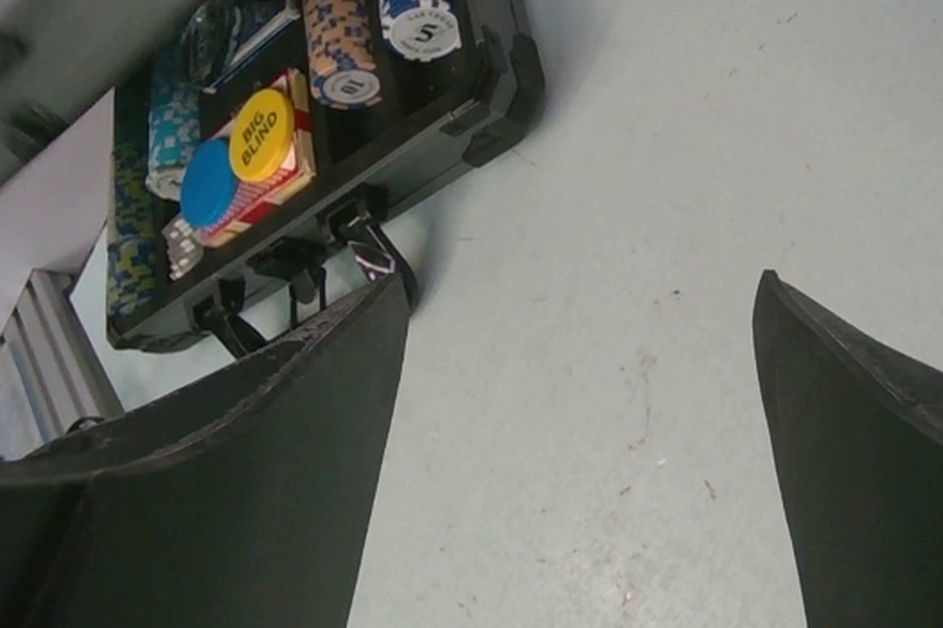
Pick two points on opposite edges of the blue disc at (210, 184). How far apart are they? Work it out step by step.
Actual span: about 5.0 cm
Edges: (205, 228), (216, 139)
Span in the image = sqrt((216 - 205)^2 + (228 - 139)^2) = 90 px
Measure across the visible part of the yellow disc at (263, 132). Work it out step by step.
Actual span: about 5.2 cm
Edges: (256, 183), (270, 87)
Span in the image = sqrt((270 - 256)^2 + (183 - 87)^2) = 97 px
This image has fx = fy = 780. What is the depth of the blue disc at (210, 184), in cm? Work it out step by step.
Distance = focal length * actual span / span in the image = 780 * 5.0 / 90 = 43.3 cm
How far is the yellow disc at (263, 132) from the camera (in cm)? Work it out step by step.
Distance = focal length * actual span / span in the image = 780 * 5.2 / 97 = 41.8 cm
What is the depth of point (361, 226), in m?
0.382
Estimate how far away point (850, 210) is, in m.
0.286
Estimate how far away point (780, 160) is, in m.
0.306
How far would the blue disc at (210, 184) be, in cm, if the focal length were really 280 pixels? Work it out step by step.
Distance = focal length * actual span / span in the image = 280 * 5.0 / 90 = 15.6 cm
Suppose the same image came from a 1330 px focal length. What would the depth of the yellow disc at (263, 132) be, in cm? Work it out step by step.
Distance = focal length * actual span / span in the image = 1330 * 5.2 / 97 = 71.3 cm
